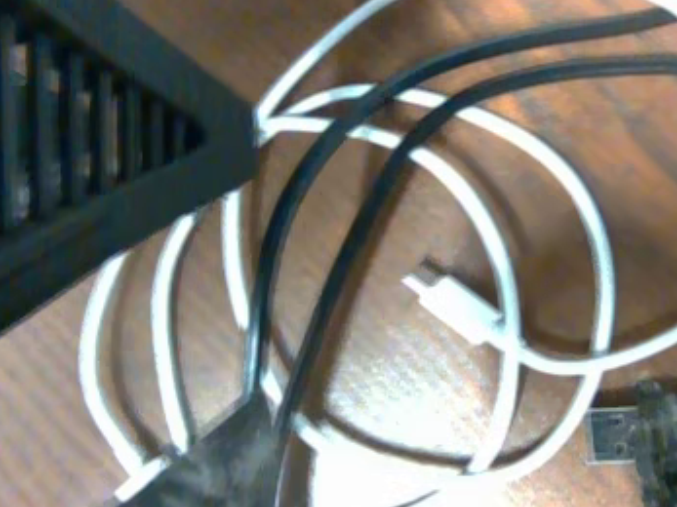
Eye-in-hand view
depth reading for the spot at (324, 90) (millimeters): 160
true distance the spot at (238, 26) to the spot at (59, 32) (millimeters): 85
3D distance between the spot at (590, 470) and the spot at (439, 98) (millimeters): 94
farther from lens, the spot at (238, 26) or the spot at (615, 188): spot at (238, 26)
